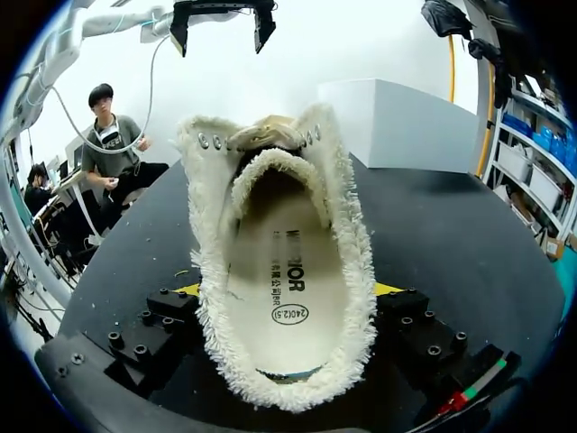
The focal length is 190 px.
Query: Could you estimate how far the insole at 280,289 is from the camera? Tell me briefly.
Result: Around 91 mm.
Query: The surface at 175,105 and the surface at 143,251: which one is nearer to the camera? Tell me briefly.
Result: the surface at 143,251
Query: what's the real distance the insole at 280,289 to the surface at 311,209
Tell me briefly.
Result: My estimate is 59 mm.
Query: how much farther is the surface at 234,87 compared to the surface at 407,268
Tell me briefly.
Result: The surface at 234,87 sits 1036 mm further back.
